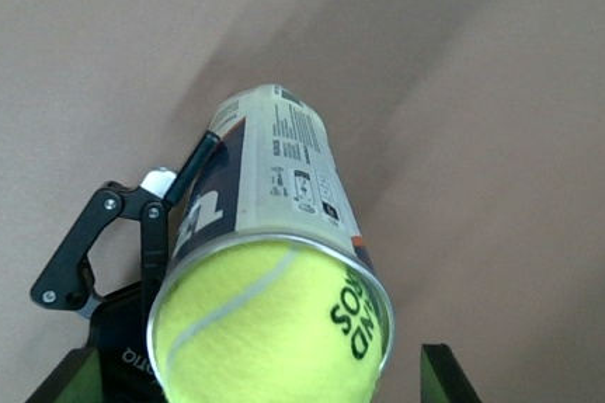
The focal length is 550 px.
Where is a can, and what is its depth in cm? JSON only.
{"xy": [268, 184], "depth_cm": 18.5}
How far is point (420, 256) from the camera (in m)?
0.404
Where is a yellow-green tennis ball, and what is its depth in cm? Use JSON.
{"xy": [268, 337], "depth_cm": 14.5}
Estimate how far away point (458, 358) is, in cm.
44.0
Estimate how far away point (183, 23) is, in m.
0.332
